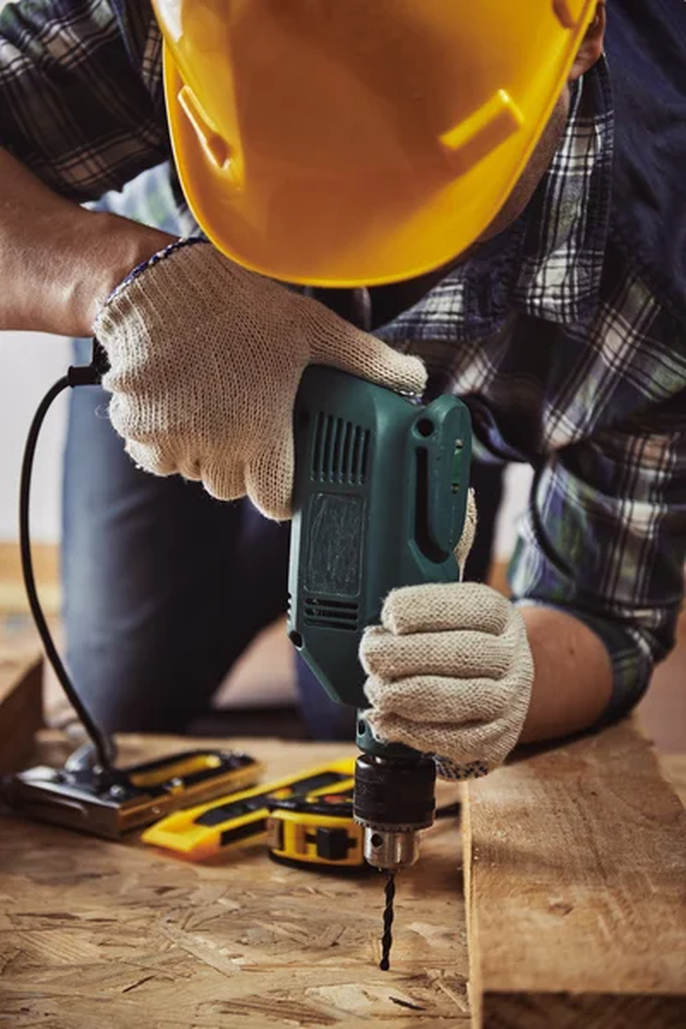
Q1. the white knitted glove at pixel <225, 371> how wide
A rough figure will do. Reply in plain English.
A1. The real width of the white knitted glove at pixel <225, 371> is roughly 0.12 meters.

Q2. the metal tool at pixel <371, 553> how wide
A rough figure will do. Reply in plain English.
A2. The breadth of the metal tool at pixel <371, 553> is about 0.08 meters.

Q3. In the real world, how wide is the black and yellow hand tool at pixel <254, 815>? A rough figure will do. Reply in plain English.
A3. The black and yellow hand tool at pixel <254, 815> is roughly 0.04 meters across.

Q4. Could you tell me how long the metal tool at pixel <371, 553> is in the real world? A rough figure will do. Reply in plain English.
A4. Along its longest axis, the metal tool at pixel <371, 553> measures 0.25 meters.

